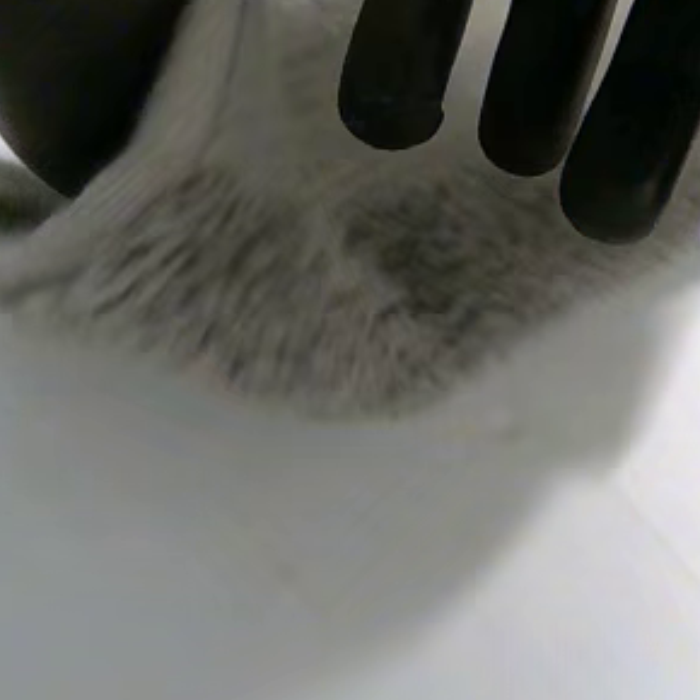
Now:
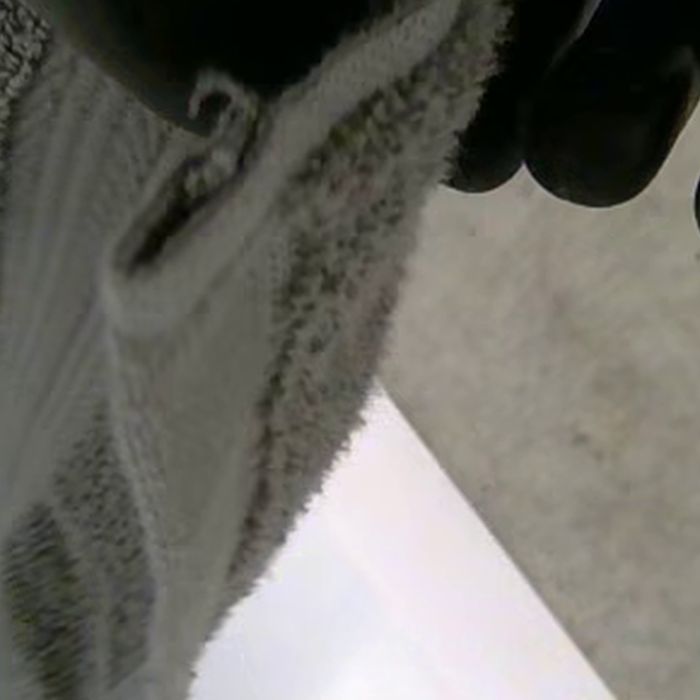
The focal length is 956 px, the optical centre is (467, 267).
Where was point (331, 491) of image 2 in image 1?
out of view
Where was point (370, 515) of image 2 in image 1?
out of view
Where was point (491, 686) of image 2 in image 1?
out of view
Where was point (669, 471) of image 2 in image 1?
out of view
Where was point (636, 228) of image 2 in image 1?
out of view
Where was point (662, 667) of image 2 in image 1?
out of view
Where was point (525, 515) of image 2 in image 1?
out of view
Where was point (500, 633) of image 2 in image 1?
out of view
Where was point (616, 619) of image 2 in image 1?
out of view
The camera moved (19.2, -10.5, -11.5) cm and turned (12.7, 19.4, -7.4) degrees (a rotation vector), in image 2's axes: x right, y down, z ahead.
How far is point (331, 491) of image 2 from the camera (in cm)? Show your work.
In image 1: out of view, so can't triangulate
Depth ≈ 62.4 cm
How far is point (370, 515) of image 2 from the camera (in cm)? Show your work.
In image 1: out of view, so can't triangulate
Depth ≈ 63.6 cm
